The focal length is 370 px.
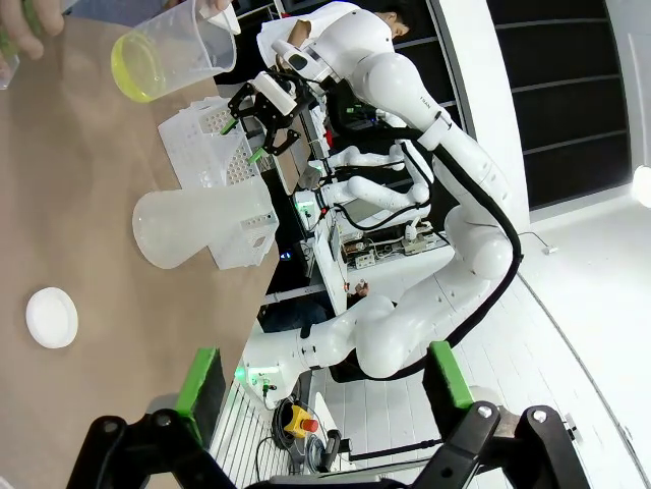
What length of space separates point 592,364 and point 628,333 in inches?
21.66

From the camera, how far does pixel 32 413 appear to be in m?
0.204

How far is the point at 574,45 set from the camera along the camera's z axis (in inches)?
142.67

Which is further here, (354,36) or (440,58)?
(440,58)

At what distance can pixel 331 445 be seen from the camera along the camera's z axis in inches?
42.98

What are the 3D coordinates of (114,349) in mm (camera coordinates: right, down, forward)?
(-216, 102, 329)

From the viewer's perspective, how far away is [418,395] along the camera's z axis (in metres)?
3.033

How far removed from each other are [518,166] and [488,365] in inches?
111.21

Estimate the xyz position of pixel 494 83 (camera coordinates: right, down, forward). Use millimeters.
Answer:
(2168, -2120, 3979)

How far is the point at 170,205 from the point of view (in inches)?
16.27

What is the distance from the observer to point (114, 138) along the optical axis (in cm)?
40.4

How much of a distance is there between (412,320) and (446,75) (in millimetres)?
4570

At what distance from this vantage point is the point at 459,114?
177.14 inches

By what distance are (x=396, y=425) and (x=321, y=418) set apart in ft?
6.432

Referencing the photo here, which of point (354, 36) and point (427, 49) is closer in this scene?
point (354, 36)

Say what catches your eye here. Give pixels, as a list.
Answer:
- beaker (168, 52)

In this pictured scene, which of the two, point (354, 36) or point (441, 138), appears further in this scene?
point (441, 138)

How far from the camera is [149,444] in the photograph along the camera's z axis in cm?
8.2
